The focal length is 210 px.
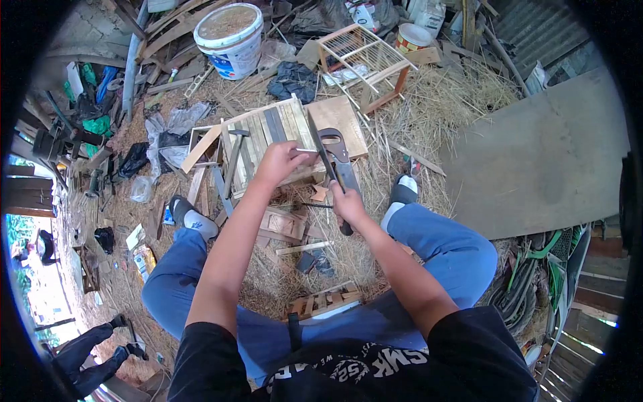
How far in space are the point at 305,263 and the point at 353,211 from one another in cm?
38.5

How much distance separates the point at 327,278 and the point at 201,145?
777 mm

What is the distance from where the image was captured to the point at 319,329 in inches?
16.46

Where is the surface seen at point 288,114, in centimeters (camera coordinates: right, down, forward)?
(-10.8, -28.7, 61.2)

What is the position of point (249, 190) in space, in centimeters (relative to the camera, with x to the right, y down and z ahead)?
(-15.4, -2.7, 41.2)

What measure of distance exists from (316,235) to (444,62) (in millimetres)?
1142

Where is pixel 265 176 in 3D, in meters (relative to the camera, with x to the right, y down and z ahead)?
(-0.120, -0.058, 0.426)

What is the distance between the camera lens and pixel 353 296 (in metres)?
0.582

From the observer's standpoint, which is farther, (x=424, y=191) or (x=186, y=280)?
(x=424, y=191)

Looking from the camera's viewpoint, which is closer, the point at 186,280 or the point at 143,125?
the point at 186,280

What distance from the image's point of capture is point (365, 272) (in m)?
0.797

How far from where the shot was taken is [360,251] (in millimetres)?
806

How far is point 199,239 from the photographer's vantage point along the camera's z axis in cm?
61.4

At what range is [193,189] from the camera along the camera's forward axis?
818 millimetres

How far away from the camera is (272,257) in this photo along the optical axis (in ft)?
2.636

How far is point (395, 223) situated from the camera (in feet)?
2.316

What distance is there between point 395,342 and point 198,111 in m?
1.200

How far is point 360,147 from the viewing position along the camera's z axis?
2.546 ft

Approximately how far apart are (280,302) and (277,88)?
92.3cm

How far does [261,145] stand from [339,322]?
0.543 m
